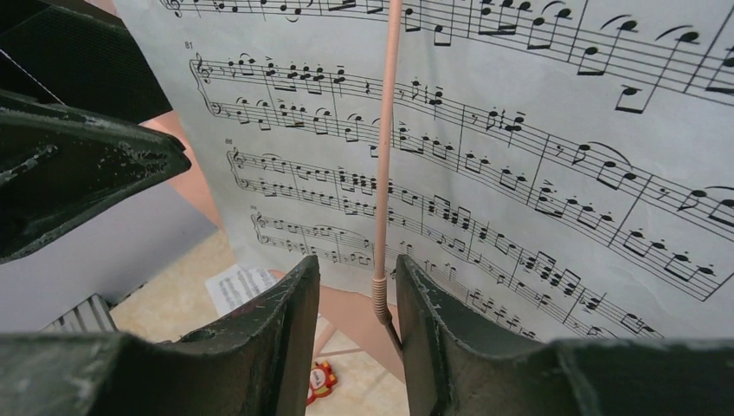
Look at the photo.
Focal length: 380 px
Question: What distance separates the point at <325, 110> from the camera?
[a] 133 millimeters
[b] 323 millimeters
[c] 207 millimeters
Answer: [a] 133 millimeters

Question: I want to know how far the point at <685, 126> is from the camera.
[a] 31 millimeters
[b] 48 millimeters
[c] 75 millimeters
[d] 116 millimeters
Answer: [c] 75 millimeters

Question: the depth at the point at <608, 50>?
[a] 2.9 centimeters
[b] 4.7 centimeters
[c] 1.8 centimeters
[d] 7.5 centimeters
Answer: [d] 7.5 centimeters

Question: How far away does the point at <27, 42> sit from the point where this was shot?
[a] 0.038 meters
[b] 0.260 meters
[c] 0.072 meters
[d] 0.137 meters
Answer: [d] 0.137 meters

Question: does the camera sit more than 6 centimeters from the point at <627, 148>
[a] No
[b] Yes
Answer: [b] Yes

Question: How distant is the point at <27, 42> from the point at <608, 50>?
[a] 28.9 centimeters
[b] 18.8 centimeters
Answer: [b] 18.8 centimeters

